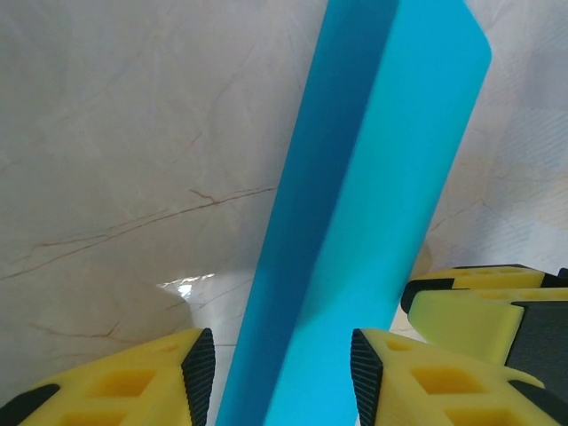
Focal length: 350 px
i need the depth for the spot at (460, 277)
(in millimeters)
163 mm
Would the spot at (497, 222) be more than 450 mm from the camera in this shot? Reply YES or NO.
NO
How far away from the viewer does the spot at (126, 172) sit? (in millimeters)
71 mm
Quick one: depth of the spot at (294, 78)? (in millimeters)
89 mm
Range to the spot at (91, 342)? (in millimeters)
78 mm
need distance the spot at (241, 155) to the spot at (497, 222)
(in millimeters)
208 mm
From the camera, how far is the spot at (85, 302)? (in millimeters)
74 mm
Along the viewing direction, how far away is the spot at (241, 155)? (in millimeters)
87 mm
